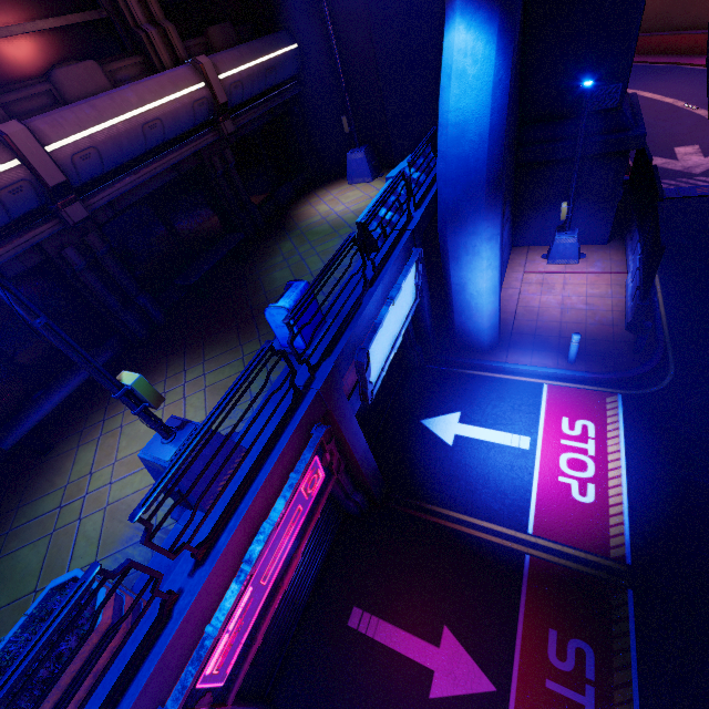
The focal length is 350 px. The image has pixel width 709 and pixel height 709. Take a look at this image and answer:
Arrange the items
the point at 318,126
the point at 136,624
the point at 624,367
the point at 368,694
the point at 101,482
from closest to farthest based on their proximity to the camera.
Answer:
the point at 136,624 → the point at 101,482 → the point at 368,694 → the point at 624,367 → the point at 318,126

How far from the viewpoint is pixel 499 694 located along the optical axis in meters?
6.25

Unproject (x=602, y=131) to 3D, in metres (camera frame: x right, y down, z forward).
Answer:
(7.99, -7.21, 11.45)

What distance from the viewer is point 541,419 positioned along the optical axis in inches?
380

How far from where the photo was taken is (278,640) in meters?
7.25

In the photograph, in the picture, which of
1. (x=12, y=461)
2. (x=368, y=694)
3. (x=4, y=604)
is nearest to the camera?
(x=4, y=604)

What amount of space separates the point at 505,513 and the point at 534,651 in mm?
2482

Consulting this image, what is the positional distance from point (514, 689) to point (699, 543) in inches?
181

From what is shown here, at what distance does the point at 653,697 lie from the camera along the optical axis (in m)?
5.78

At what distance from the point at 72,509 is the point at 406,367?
924 centimetres

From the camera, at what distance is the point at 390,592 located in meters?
7.75

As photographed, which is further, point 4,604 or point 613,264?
point 613,264

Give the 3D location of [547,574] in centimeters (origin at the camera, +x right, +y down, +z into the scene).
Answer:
(396, 450, 725)

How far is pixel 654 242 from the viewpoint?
9.84 metres

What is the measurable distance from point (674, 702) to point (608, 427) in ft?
17.0

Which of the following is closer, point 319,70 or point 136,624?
point 136,624

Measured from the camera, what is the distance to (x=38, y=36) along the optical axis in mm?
7152

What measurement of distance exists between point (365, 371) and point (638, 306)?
876 centimetres

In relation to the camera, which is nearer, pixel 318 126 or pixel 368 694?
pixel 368 694

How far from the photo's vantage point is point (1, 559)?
5.54 metres

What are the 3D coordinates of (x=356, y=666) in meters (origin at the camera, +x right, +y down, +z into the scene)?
(0.03, 6.19, 7.03)

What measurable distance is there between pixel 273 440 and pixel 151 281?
707cm

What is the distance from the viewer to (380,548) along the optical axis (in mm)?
8414
